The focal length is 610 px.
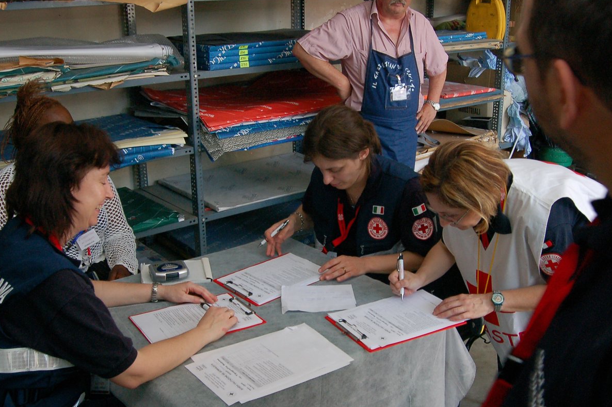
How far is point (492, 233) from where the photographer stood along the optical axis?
195 centimetres

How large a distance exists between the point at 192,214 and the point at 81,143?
5.49 feet

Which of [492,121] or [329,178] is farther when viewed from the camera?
[492,121]

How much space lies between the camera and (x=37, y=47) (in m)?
2.58

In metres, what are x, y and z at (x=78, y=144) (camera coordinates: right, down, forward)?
(-0.56, -0.15, 1.51)

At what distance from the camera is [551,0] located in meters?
0.60

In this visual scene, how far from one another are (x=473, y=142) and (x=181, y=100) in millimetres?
1746

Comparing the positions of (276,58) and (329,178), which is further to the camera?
(276,58)

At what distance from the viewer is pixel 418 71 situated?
3415mm

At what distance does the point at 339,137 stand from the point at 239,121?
0.96 m

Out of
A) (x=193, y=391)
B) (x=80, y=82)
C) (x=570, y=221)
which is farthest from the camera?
(x=80, y=82)

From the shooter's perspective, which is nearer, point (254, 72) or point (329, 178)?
point (329, 178)

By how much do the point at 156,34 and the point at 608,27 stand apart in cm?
295

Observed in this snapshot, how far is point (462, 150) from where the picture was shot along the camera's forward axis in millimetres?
1843

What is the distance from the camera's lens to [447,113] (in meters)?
4.80

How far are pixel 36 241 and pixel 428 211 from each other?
1325 mm

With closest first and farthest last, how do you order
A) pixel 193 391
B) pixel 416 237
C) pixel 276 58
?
pixel 193 391, pixel 416 237, pixel 276 58

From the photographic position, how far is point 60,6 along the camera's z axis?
8.29 ft

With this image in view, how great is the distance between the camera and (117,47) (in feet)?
8.90

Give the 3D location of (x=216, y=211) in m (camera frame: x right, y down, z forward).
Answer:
(-0.46, 0.04, 3.17)

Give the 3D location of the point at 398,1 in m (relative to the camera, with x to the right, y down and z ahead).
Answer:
(0.49, -1.06, 3.19)

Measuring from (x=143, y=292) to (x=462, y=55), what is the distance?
10.6 ft

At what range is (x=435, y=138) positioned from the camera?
418 centimetres
